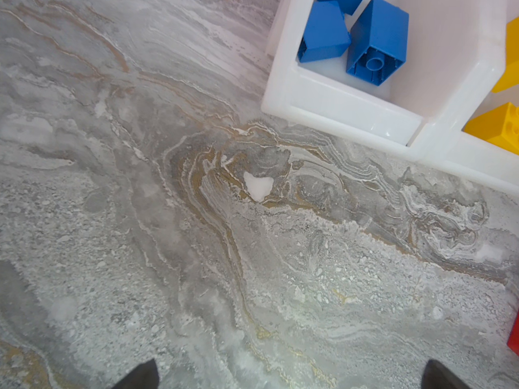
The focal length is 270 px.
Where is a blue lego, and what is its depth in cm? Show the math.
Position in the image: (380, 29)
Endpoints: (351, 29), (406, 54)
Size in the image = sqrt((406 - 351)**2 + (54 - 29)**2) = 60 px
Actual size ~ 4.7 cm
Depth = focal length * actual size / size in the image = 270 * 4.7 / 60 = 21.1 cm
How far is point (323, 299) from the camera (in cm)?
19.6
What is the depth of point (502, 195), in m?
0.271
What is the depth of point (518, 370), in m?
0.254
